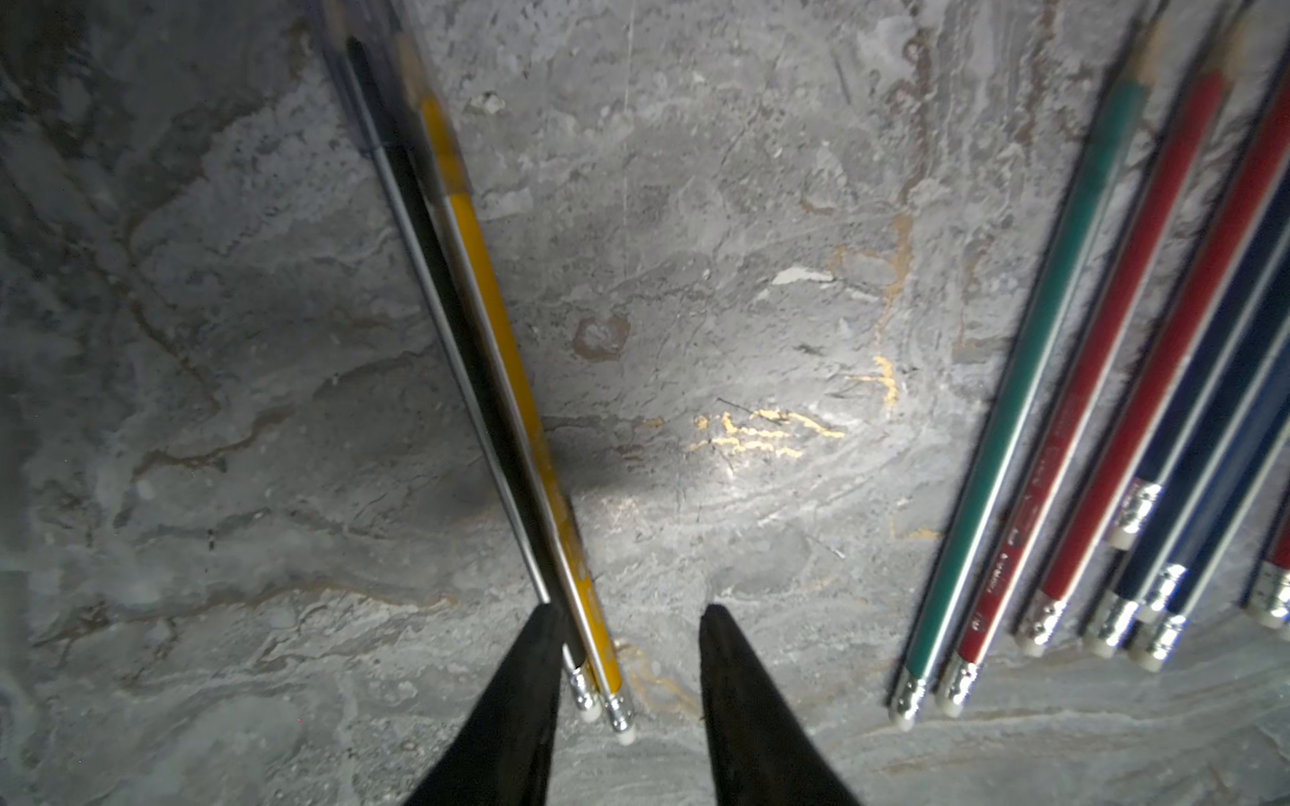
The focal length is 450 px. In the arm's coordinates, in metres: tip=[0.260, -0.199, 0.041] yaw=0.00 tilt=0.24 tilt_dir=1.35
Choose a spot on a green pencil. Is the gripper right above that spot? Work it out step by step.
Green pencil: at (1126, 99)
Going straight down, the gripper lands at: (629, 543)
Offset right in the picture ≈ 0.112 m
Offset up in the picture ≈ 0.104 m
Picture right, in the arm's axes = (cos(yaw), sin(yaw)) = (cos(0.00), sin(0.00)) = (1.000, 0.000)
Picture up, in the arm's axes = (-sin(yaw), cos(yaw)) = (0.000, 1.000)
Move = offset right * picture right + offset up * picture up = 0.112 * (1.000, 0.000) + 0.104 * (0.000, 1.000) = (0.112, 0.104) m
Target = tip + move = (0.260, -0.199) + (0.112, 0.104) = (0.372, -0.095) m
Length of the move = sqrt(0.112^2 + 0.104^2) = 0.153 m
Lined up (within 0.02 m)? 0.153 >= 0.02, so no
